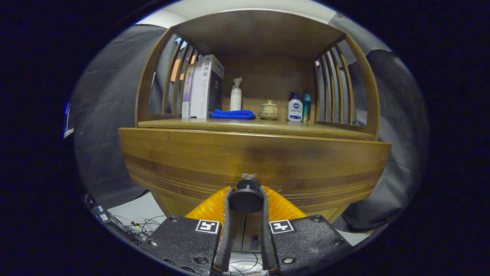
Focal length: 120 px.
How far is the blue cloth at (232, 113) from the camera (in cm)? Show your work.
Actual size ≈ 13.9 cm
Edges: (211, 113), (254, 115)
Size in pixels = √((254 − 211)² + (115 − 113)²) = 43 px
Depth = focal length × actual size / size in pixels = 120 × 13.9 / 43 = 38.8 cm
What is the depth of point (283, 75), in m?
0.463
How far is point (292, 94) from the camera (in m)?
0.464
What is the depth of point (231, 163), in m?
0.140
